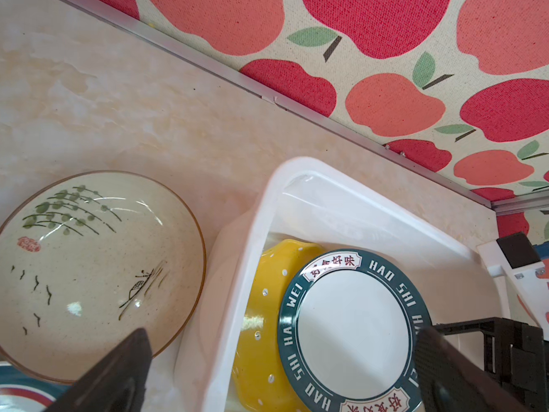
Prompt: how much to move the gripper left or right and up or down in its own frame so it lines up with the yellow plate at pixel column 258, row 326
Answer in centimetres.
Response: left: 2.8, then down: 17.4

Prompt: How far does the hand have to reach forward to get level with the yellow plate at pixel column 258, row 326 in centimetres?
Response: 13.7

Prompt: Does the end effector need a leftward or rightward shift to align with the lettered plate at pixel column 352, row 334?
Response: right

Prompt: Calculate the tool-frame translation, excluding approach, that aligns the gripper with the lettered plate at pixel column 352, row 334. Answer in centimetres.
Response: right: 7.1, then down: 17.8

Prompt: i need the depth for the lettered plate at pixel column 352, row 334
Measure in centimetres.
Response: 29.3

